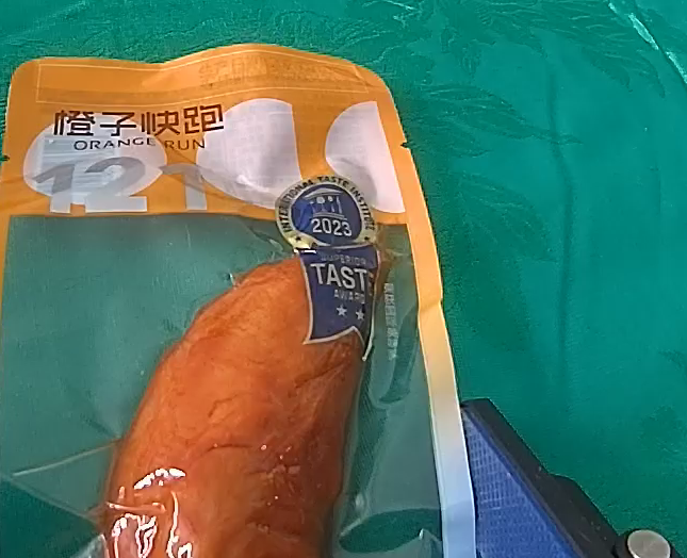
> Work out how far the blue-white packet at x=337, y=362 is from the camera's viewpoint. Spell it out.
Can't see any blue-white packet
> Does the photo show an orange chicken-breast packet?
Yes
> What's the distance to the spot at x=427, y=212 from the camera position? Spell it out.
Fourteen centimetres
